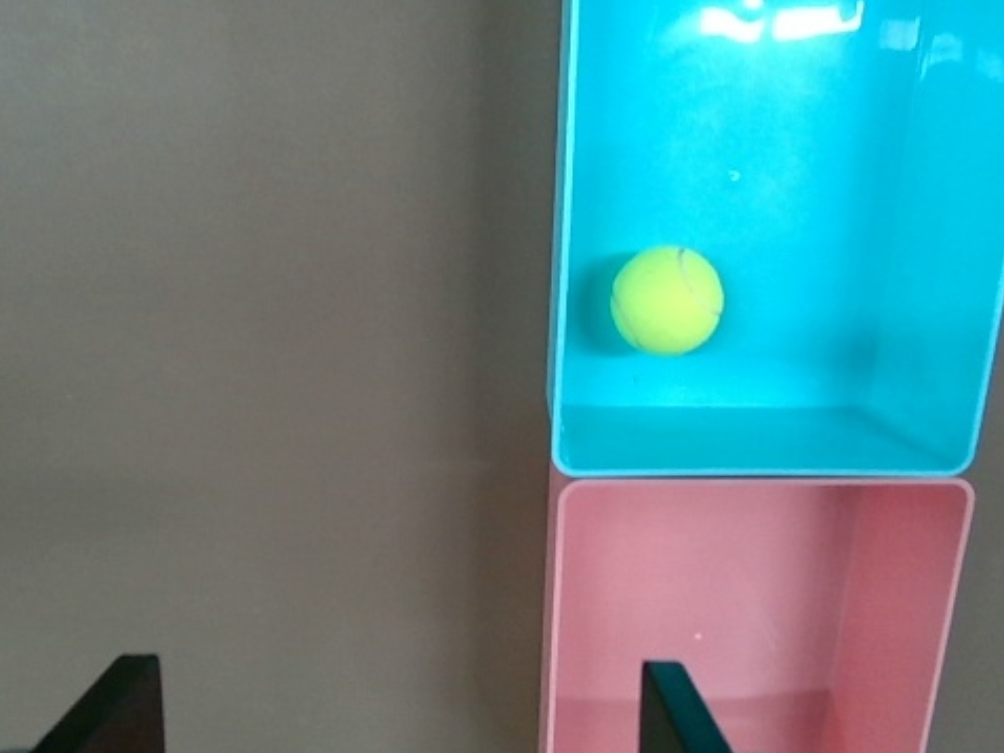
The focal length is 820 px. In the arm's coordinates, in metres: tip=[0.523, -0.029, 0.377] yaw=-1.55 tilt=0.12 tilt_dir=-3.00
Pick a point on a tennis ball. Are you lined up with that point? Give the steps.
Tennis ball: pixel (664, 293)
Where the gripper would land: (430, 336)
Offset right in the picture ≈ 0.137 m
Offset up in the picture ≈ 0.033 m
Picture right, in the arm's axes = (cos(yaw), sin(yaw)) = (cos(-1.55), sin(-1.55)) = (0.021, -1.000)
Picture up, in the arm's axes = (-sin(yaw), cos(yaw)) = (1.000, 0.021)
Move = offset right × picture right + offset up × picture up = 0.137 × (0.021, -1.000) + 0.033 × (1.000, 0.021) = (0.036, -0.136) m
Target = tip + move = (0.523, -0.029) + (0.036, -0.136) = (0.559, -0.165) m
Distance to move = √(0.036² + (-0.136)²) = 0.141 m
Lined up (within 0.02 m)? 0.141 ≥ 0.02, so no
